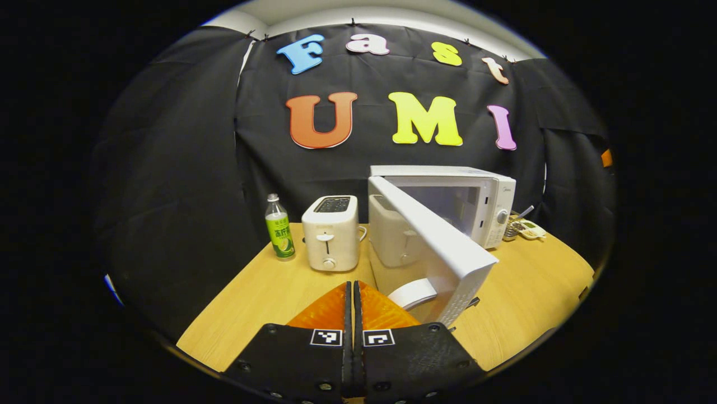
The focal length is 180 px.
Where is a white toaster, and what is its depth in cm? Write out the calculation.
Pixel: (330, 233)
Opposite edges: (304, 235), (358, 232)
Apparent span = √((358 − 304)² + (235 − 232)²) = 54 px
Real span ≈ 11.7 cm
Distance from the camera = focal length × real span / apparent span = 180 × 11.7 / 54 = 39.0 cm
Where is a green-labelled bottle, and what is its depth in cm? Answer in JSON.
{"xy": [279, 227], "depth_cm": 41.6}
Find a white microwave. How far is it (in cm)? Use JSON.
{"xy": [493, 196], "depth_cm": 36.0}
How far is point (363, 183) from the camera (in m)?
0.72
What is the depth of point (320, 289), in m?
0.34
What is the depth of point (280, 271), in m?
0.39
